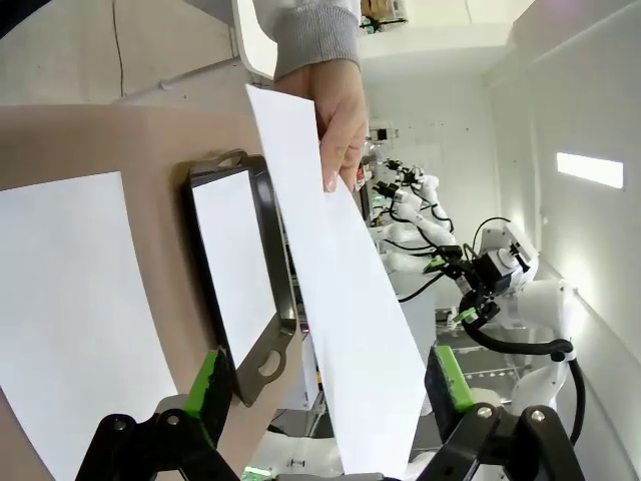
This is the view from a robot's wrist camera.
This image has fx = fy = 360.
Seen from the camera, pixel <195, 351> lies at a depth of 18 in.
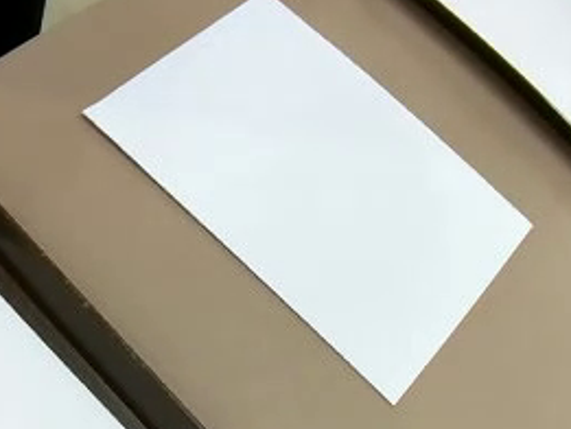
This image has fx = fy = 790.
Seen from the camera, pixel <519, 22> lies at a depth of 30 in.
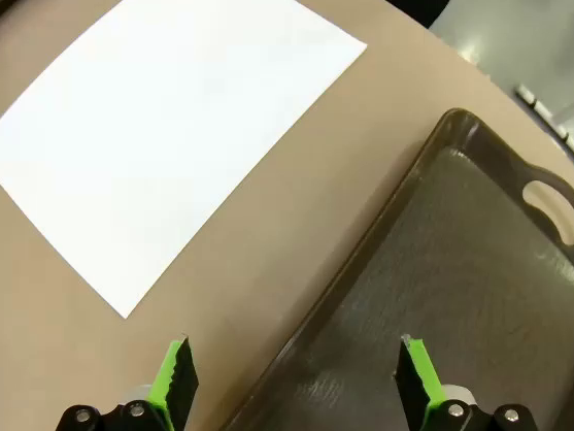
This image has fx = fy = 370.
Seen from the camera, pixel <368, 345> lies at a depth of 10 in.
